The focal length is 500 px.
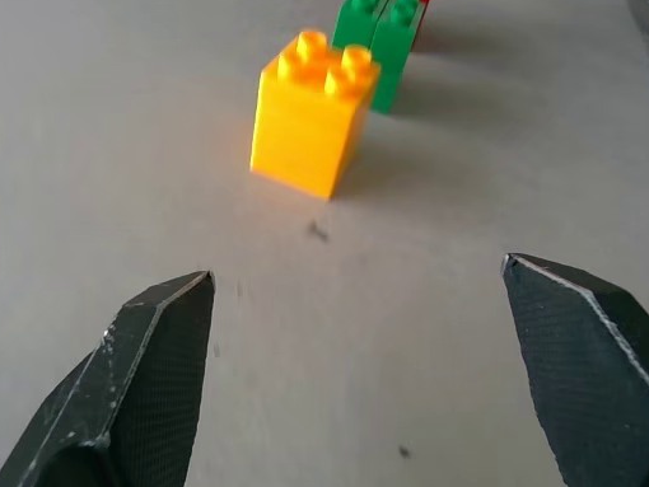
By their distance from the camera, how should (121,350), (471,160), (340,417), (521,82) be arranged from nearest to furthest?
(121,350) < (340,417) < (471,160) < (521,82)

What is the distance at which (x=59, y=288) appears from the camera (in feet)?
0.459

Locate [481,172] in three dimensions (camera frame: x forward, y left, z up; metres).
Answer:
(0.211, -0.065, 0.030)

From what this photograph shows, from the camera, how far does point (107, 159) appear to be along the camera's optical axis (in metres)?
0.177

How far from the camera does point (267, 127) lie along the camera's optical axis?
175 mm

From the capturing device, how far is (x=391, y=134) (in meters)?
0.217

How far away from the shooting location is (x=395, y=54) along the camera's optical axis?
0.213m

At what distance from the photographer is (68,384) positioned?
63 mm

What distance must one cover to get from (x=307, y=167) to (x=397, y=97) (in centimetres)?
8.3

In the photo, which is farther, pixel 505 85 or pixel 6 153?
pixel 505 85

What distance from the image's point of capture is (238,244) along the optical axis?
16.3 cm

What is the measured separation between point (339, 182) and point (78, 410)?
0.143m

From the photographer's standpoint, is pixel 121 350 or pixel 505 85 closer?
pixel 121 350

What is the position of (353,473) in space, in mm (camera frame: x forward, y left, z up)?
(115, -7, -54)

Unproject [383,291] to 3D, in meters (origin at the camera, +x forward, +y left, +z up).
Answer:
(0.160, -0.019, -0.015)

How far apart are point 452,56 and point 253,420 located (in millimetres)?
226

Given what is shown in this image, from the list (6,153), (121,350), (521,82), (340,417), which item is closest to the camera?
(121,350)

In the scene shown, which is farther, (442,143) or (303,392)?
(442,143)

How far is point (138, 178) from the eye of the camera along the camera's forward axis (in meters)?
0.174

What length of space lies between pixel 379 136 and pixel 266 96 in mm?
63

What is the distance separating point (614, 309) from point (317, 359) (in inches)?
3.26

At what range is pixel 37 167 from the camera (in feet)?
0.554

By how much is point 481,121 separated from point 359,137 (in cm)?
6.7
